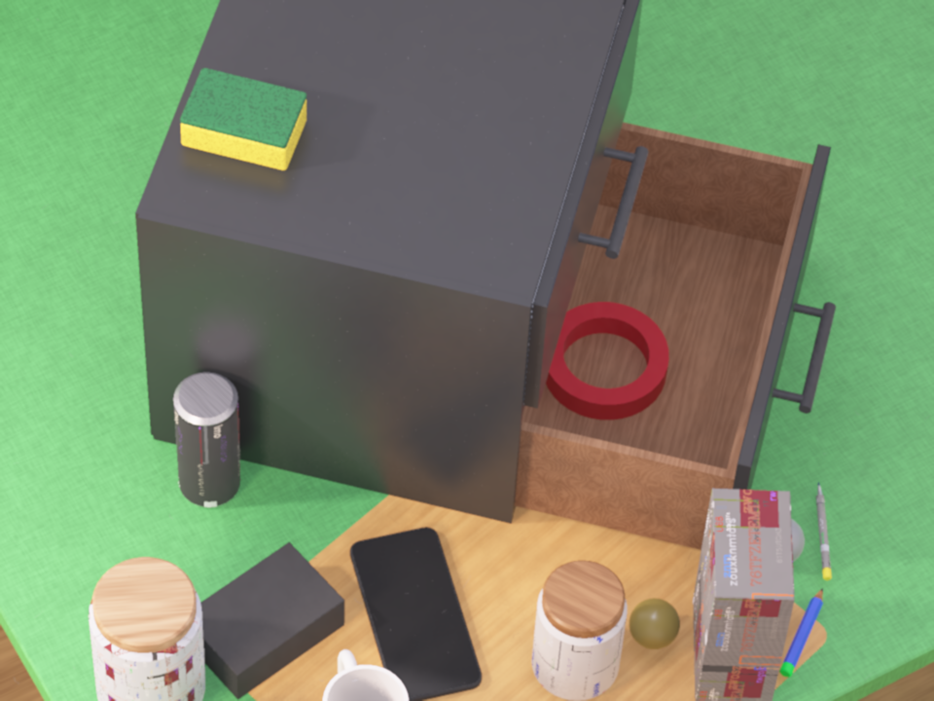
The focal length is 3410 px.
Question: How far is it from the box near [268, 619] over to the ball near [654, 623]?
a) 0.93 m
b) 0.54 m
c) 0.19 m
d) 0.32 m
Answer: d

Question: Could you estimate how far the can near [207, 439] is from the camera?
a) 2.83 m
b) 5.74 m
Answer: a

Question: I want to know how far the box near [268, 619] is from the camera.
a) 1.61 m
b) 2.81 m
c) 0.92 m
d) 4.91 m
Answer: b

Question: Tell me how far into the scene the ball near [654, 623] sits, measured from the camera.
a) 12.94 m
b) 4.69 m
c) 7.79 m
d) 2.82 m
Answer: d

